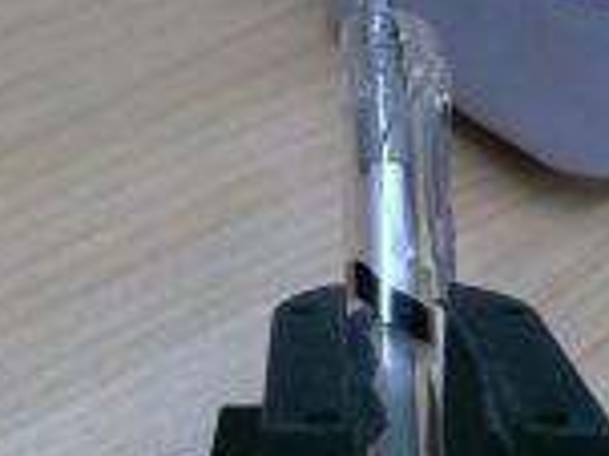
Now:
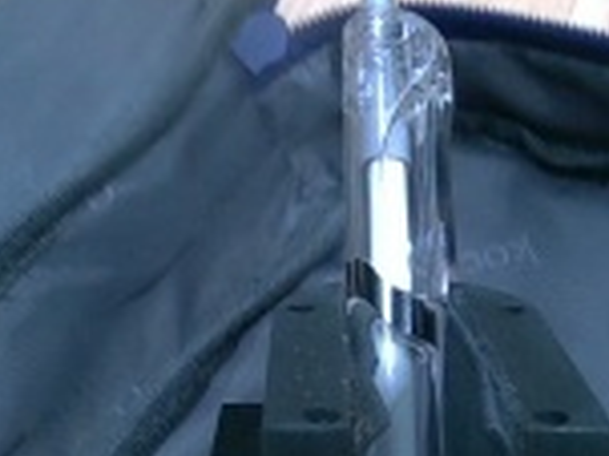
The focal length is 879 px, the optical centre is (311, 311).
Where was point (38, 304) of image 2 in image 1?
out of view
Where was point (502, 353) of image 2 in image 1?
on the gripper
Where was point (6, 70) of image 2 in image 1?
out of view
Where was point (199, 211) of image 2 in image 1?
out of view
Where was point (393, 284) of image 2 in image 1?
moved
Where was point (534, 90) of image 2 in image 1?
out of view
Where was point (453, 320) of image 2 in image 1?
on the gripper
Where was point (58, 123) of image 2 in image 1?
out of view
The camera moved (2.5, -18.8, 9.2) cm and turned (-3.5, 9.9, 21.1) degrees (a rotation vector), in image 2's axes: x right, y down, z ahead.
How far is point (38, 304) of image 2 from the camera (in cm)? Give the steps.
Same point in image 1: out of view, so can't triangulate
Depth by eye ≈ 15.2 cm
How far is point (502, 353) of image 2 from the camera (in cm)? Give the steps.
Same point in image 1: it moves with the camera, so can't triangulate
Depth by eye ≈ 9.0 cm
